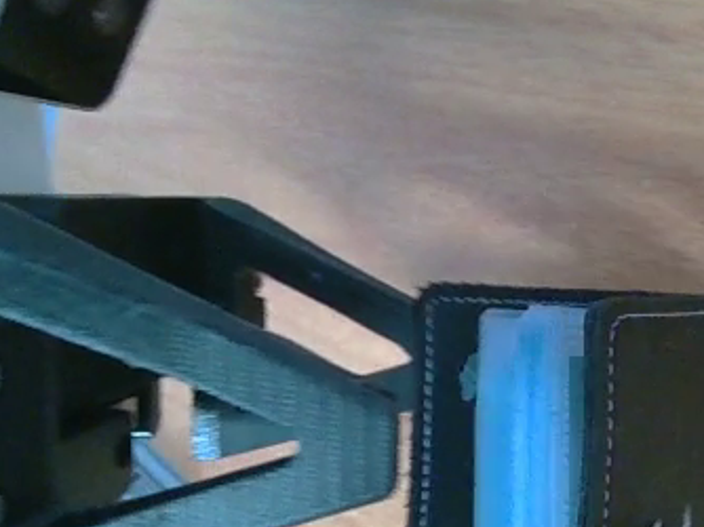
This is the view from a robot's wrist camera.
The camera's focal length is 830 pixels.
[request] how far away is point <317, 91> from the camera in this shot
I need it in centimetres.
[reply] approx. 32.3 cm
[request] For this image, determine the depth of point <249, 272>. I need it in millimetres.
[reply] approx. 205 mm
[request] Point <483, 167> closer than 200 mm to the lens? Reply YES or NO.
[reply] NO
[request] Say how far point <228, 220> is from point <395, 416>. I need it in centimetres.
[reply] approx. 9.5 cm
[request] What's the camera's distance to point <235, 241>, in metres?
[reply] approx. 0.202 m
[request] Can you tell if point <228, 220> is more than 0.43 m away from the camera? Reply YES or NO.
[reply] NO
